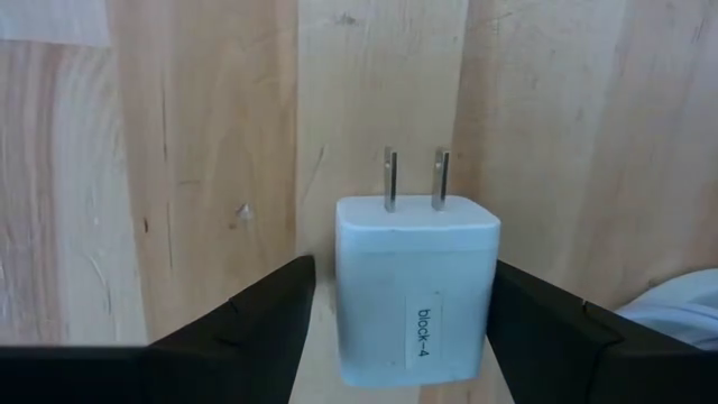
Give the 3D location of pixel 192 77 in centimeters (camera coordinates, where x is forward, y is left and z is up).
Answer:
(8.4, 3.9, 2.9)

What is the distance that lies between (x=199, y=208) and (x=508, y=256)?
0.297 feet

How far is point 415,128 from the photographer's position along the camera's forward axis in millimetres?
95

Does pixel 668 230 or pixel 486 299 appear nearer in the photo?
pixel 486 299

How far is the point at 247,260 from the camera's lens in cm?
10.0

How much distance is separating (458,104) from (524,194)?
0.112 feet

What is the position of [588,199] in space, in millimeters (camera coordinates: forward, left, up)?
(110, -69, 2)

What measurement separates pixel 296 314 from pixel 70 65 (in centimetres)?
7.5

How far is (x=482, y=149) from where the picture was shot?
100 mm

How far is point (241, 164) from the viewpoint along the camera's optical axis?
91 millimetres

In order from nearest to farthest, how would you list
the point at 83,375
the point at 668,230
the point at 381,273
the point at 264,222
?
the point at 83,375
the point at 381,273
the point at 264,222
the point at 668,230

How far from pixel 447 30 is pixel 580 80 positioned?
40 millimetres

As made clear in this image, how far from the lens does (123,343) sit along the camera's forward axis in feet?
0.335

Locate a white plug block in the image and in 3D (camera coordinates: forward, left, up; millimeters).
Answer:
[415,285], at (77, -11, -17)

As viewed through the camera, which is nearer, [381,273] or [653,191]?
[381,273]

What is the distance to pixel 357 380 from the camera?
83 millimetres

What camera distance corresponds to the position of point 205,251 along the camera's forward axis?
0.319 feet

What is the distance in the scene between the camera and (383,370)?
8.2 centimetres
